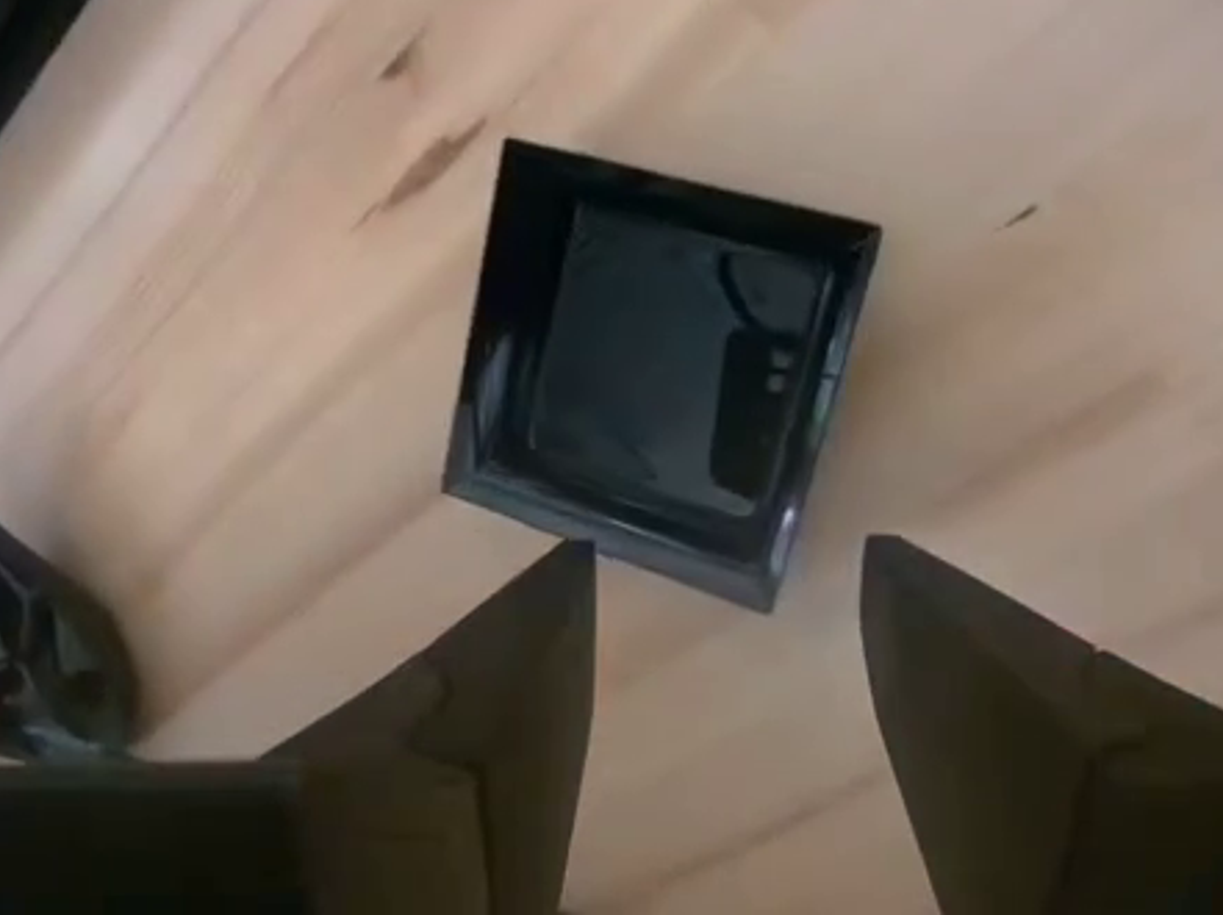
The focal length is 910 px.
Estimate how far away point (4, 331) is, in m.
0.216
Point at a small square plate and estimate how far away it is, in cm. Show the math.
Location: (658, 372)
Edges: (602, 552), (694, 183)
Span in pixels = √((694 − 602)² + (552 − 183)²) = 380 px
Real span ≈ 6.3 cm
Distance from the camera = focal length × real span / span in pixels = 910 × 6.3 / 380 = 15.1 cm
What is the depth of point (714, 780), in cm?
16.9
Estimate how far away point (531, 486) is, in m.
0.161
